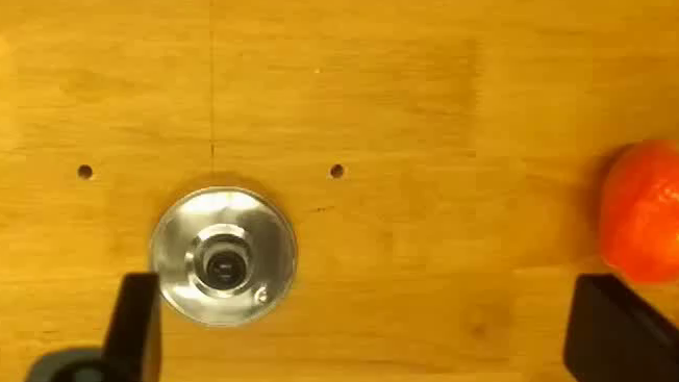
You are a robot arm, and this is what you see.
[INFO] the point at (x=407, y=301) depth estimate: 52.3 cm
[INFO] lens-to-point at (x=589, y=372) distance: 16.1 cm
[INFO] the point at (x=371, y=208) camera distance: 50.3 cm
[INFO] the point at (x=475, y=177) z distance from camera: 51.0 cm
